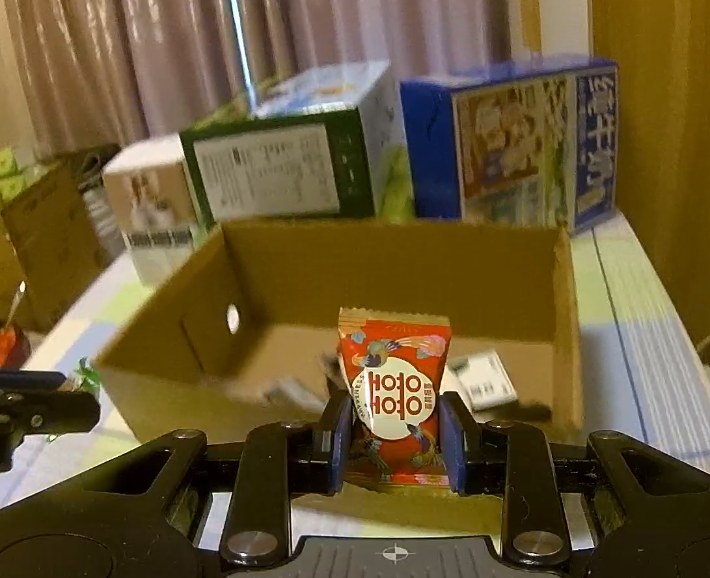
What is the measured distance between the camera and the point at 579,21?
571mm

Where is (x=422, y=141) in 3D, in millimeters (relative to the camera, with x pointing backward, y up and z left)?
(-501, 157, -71)

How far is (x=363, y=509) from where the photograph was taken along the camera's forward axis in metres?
0.319

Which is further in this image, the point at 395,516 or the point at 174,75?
the point at 174,75

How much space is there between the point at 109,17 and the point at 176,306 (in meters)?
1.486

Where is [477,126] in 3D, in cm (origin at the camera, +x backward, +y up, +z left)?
(-45.9, 16.3, -12.2)

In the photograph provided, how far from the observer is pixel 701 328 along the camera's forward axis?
763 millimetres

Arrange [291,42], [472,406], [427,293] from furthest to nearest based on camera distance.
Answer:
[291,42] → [427,293] → [472,406]

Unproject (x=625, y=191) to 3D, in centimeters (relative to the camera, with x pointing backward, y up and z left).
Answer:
(-65.0, 14.9, -40.9)

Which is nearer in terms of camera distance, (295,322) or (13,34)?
(295,322)

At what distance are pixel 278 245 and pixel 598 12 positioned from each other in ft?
1.696

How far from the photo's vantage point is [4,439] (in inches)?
4.96

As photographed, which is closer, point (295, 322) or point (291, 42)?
point (295, 322)

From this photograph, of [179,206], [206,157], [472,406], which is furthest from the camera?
[179,206]

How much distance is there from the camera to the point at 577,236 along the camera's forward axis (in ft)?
1.978

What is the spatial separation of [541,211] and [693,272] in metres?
0.398

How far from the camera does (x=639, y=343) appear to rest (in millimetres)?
424

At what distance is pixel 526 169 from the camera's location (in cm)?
51.2

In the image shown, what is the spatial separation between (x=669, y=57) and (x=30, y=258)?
146.7 cm

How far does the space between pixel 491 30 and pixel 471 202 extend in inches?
41.14

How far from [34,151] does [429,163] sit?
1.398 meters

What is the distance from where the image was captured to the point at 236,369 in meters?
0.499

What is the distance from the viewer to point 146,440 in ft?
1.203
